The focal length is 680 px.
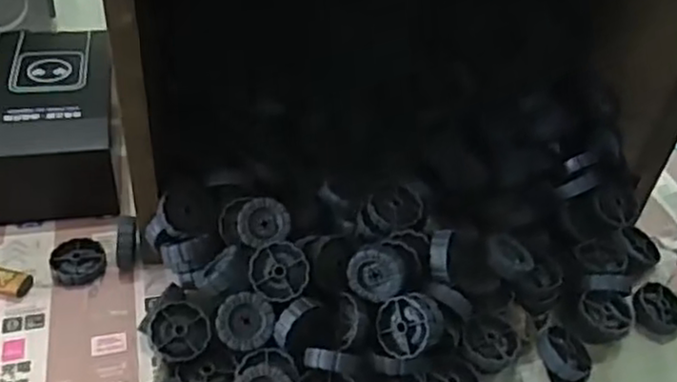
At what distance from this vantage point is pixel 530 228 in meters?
0.540

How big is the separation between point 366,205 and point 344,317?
83 mm

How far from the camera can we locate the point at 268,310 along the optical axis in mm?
457

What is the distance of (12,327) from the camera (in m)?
0.490

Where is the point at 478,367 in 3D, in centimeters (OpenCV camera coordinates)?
(9.5, 11.9, 46.5)

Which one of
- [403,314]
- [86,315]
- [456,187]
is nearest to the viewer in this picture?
[403,314]

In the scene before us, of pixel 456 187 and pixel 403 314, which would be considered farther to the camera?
pixel 456 187

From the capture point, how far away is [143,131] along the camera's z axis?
1.478 feet

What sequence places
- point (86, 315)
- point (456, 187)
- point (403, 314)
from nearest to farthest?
point (403, 314) → point (86, 315) → point (456, 187)

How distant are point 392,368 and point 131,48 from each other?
0.260 m

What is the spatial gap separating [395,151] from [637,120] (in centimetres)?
20.6

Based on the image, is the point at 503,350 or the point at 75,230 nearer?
the point at 503,350

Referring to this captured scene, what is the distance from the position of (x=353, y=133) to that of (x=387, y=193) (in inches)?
4.62

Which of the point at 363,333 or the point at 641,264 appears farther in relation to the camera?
the point at 641,264

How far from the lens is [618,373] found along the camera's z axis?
1.611 ft

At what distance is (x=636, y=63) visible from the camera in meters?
0.562

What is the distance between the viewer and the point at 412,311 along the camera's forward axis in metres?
0.453

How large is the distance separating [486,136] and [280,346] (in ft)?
0.880

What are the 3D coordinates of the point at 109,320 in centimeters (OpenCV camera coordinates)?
(-16.4, 9.3, 49.8)

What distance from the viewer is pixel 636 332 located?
0.519 metres

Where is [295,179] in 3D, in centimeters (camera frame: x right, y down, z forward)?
(-3.4, -0.9, 54.9)

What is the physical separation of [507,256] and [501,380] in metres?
0.088

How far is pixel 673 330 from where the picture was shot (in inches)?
20.37
